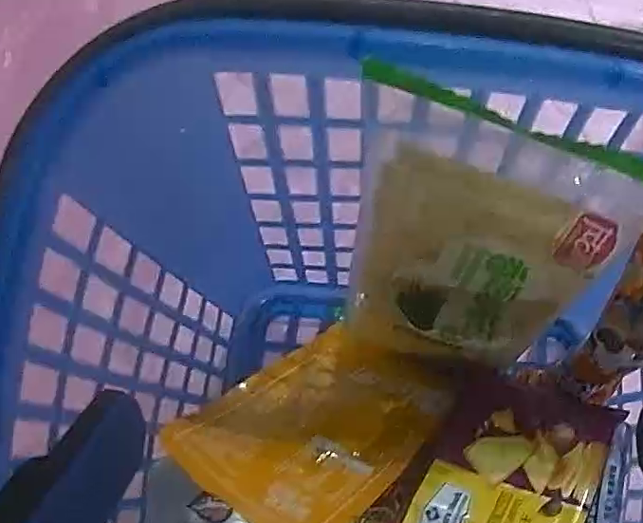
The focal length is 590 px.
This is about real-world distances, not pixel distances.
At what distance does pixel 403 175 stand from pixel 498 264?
32mm

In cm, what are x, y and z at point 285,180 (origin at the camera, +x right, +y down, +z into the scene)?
(-0.9, -2.0, 14.8)

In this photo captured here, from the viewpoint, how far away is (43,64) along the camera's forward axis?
0.26m

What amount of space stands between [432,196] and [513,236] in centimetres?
2.0

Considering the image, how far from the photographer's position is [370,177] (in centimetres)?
13.1

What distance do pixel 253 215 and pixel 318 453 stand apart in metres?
0.07

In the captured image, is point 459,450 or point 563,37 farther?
point 459,450

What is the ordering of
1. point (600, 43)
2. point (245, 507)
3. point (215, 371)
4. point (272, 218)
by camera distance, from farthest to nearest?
point (215, 371), point (272, 218), point (245, 507), point (600, 43)

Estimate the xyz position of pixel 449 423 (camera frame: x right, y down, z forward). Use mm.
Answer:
(36, 48, 163)

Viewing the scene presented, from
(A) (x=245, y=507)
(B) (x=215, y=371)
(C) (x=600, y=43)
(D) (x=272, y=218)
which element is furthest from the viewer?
(B) (x=215, y=371)

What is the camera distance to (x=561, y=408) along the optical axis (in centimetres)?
15.6

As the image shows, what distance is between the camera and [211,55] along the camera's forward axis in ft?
0.35

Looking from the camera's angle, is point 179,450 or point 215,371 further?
point 215,371

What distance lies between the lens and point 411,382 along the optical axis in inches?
7.36

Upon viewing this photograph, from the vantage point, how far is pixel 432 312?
6.49 inches

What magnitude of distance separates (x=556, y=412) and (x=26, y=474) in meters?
0.14

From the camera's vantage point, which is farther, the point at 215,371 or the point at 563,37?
the point at 215,371

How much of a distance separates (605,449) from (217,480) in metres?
0.11

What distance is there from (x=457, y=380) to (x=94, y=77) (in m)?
0.14

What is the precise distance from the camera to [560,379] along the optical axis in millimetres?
167

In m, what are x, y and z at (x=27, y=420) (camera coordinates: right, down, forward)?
(-0.056, 0.030, 0.098)

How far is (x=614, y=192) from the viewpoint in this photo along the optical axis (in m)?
0.11

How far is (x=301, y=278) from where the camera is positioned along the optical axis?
20.5 centimetres
